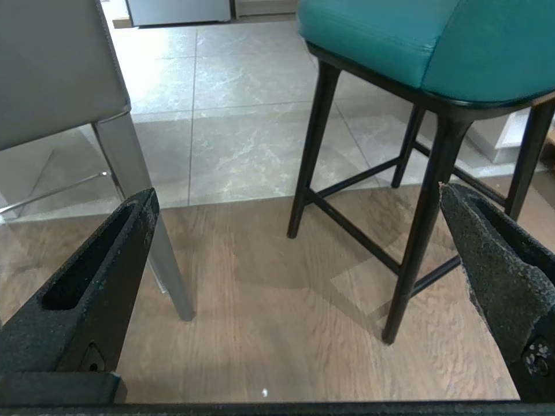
Q: Give the depth of point [81, 34] relative to the camera.
[A] 40.8 cm
[B] 19.4 cm
[C] 9.3 cm
[D] 85.7 cm
A: A
Q: Seen from the camera, which is farther off, point [237, 52] or point [283, 377]?
[A] point [283, 377]
[B] point [237, 52]
A: B
Q: Please determine how far apart point [268, 322] and point [237, 52] are.
[A] 159.1 cm
[B] 59.3 cm
[C] 97.1 cm
[D] 260.4 cm
A: A
Q: Check whether the distance from the camera to point [374, 371] exceeds 30 cm.
[A] Yes
[B] No
A: A
Q: Of point [267, 132] and point [279, 176], which lies nearer to the camera?
[A] point [279, 176]
[B] point [267, 132]
A: A
